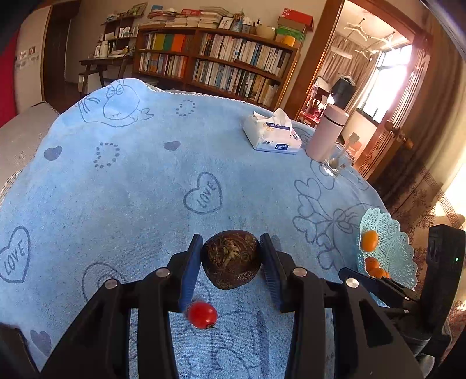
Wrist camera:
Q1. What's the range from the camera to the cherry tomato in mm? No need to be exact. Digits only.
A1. 139

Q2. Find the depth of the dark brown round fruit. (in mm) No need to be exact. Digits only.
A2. 105

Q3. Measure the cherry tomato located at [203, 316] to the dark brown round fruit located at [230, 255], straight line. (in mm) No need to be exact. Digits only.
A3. 90

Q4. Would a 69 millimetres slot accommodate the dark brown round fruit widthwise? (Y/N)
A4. Y.

